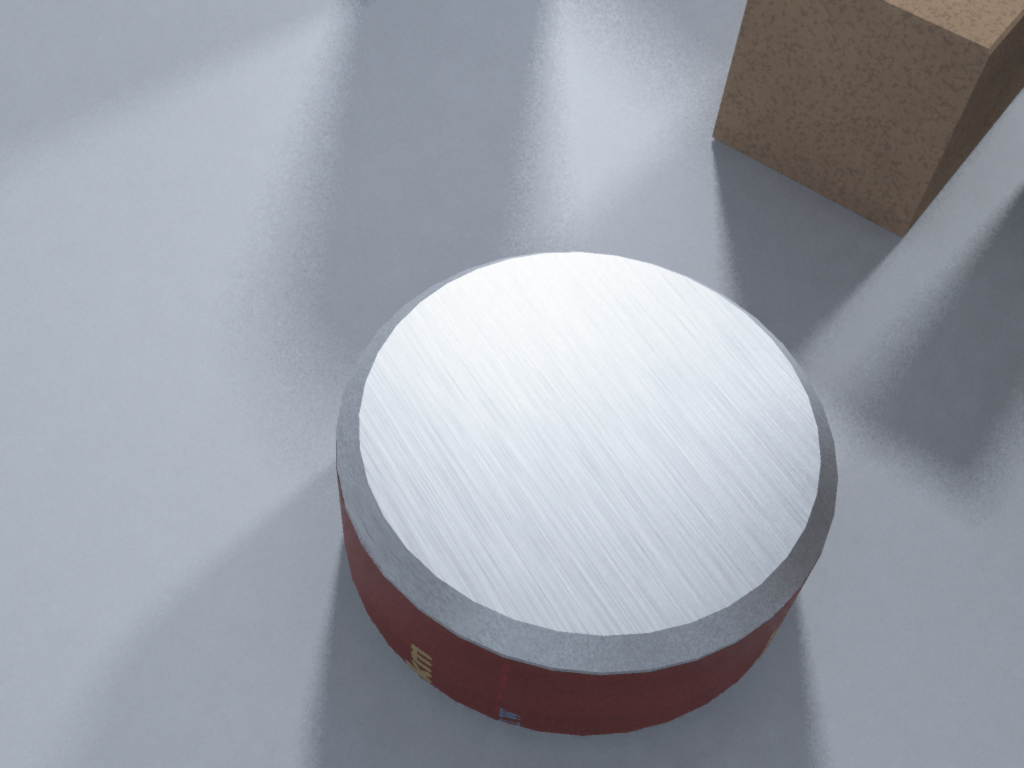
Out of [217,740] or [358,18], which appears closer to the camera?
[217,740]

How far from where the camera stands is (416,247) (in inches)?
10.36

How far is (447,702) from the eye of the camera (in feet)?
0.655

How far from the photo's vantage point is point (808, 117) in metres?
0.269

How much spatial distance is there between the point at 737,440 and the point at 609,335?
0.097 ft

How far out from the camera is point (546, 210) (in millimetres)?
273

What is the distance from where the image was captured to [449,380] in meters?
0.197

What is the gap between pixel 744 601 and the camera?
176 mm

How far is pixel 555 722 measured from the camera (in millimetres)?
189

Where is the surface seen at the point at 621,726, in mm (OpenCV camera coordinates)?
(18, 56, 191)

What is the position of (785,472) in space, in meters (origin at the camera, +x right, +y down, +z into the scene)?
(0.045, 0.014, 0.190)

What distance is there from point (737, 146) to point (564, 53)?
5.5 centimetres

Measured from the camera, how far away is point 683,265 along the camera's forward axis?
0.265 meters

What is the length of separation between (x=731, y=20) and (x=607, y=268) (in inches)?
5.50

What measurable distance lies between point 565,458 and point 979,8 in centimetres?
13.5

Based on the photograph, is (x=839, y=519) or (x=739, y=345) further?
(x=839, y=519)

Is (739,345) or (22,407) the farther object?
(22,407)
